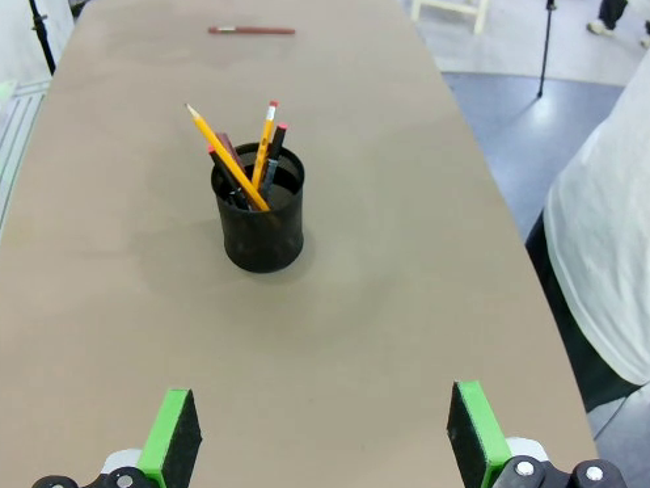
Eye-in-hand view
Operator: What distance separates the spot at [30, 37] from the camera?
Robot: 161.1 centimeters
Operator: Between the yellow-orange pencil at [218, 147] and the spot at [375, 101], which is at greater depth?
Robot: the spot at [375, 101]
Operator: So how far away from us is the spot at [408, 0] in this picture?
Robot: 256.5 centimeters
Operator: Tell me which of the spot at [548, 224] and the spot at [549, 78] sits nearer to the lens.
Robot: the spot at [548, 224]
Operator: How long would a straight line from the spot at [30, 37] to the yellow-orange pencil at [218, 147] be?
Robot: 185.5 centimeters
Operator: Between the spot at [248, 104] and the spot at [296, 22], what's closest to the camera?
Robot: the spot at [248, 104]
